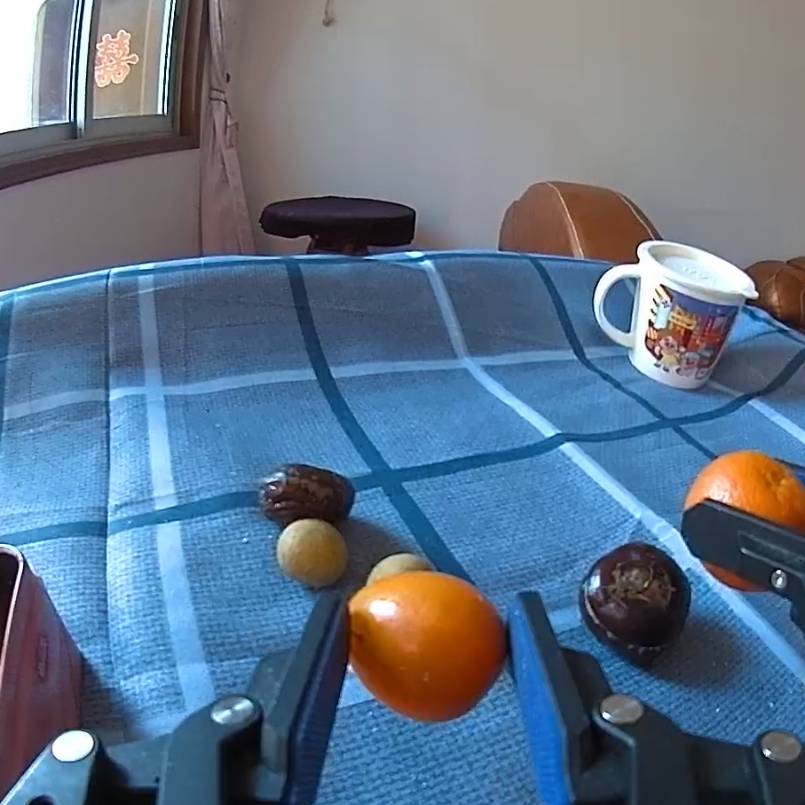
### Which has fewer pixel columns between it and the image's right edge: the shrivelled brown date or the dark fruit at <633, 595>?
The dark fruit.

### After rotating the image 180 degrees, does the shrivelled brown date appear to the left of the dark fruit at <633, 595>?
No.

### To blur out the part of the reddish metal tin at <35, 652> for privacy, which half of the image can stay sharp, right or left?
Right.

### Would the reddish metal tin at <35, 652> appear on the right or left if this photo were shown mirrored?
Right.

